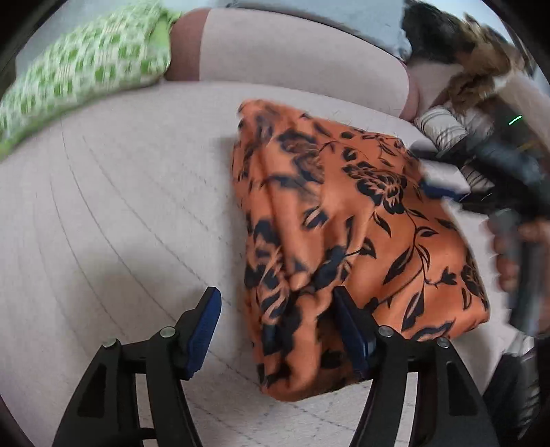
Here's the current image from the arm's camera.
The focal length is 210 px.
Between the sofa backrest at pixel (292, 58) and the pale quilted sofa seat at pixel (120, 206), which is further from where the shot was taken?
sofa backrest
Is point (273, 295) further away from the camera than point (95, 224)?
No.
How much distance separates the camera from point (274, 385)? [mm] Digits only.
80
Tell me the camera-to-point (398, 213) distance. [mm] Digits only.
132
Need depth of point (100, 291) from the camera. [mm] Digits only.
102
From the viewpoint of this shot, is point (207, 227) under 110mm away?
No.
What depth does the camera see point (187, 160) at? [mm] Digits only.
189
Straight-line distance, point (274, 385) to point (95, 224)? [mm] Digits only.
176
